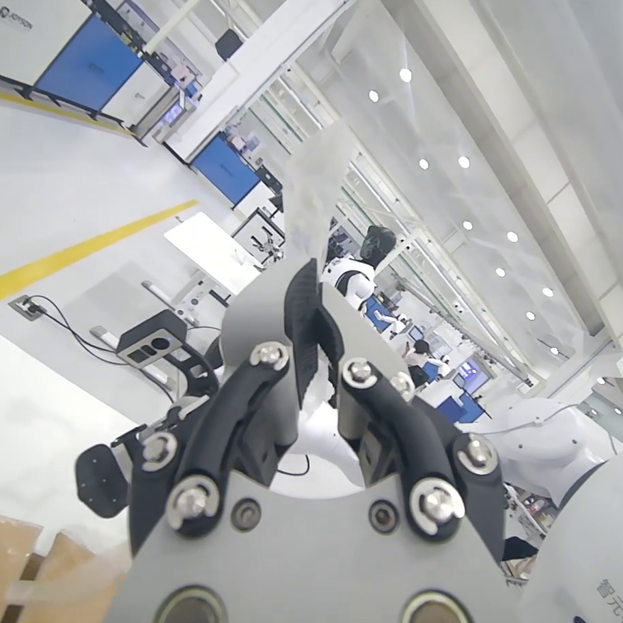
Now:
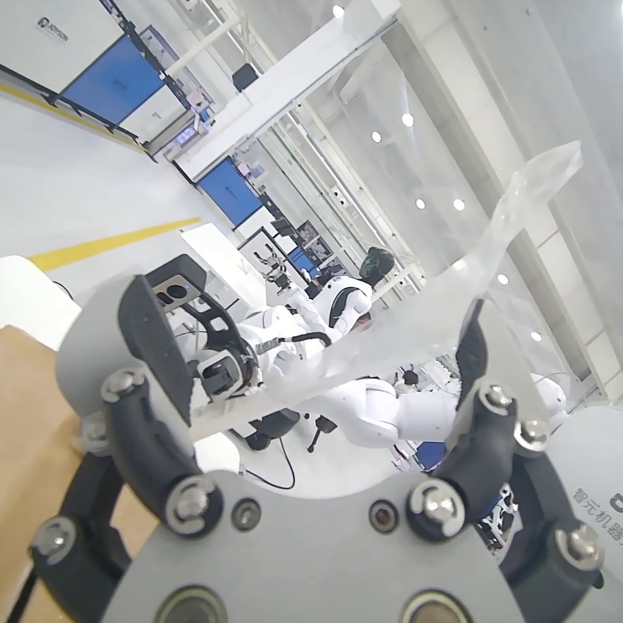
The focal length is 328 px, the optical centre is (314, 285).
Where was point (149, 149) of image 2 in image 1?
[137, 133]
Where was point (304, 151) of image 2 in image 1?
[299, 118]
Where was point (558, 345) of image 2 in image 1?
[571, 300]
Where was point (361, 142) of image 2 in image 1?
[357, 103]
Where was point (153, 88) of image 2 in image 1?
[132, 67]
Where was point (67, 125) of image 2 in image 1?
[46, 118]
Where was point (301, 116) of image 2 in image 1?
[292, 81]
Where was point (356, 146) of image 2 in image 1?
[353, 108]
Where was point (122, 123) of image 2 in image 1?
[104, 108]
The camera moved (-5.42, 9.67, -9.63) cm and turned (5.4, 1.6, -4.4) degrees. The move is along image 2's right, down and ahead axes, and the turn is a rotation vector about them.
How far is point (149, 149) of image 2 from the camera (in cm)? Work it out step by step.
Match in image 1: (137, 133)
Lens distortion: small
With the camera's turn undone = (137, 133) rotated by (-5.4, -1.6, 4.4) degrees = (143, 154)
Disparity in x = 143 - 149 = -6 px, too small to triangulate
Estimated depth: about 517.8 cm
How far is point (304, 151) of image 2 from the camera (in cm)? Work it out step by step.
Match in image 1: (299, 118)
Lens distortion: small
With the camera's turn undone = (299, 118) rotated by (-5.4, -1.6, 4.4) degrees = (302, 154)
Disparity in y = 154 - 151 = 3 px, too small to triangulate
Estimated depth: about 660.5 cm
